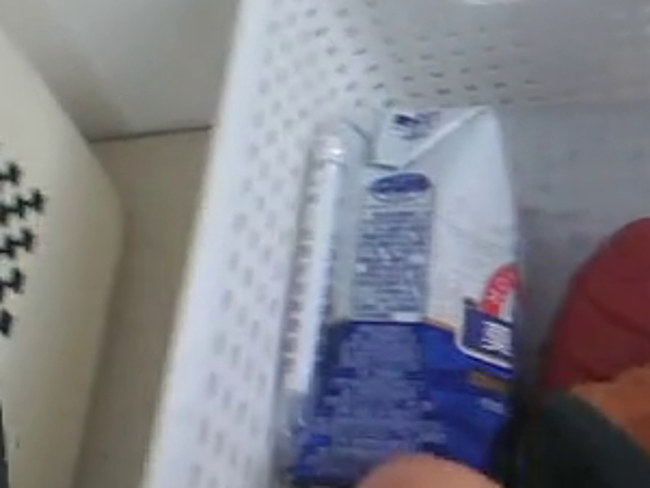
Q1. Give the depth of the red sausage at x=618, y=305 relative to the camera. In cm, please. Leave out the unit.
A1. 26.2

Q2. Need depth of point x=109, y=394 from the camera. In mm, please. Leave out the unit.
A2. 332

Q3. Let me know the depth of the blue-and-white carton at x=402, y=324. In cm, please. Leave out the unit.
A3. 25.2

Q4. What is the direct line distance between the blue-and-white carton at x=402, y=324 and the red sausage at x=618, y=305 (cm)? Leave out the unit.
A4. 5.3

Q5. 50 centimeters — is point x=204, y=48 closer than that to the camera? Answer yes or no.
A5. Yes.

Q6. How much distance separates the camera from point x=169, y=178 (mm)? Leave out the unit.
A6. 369

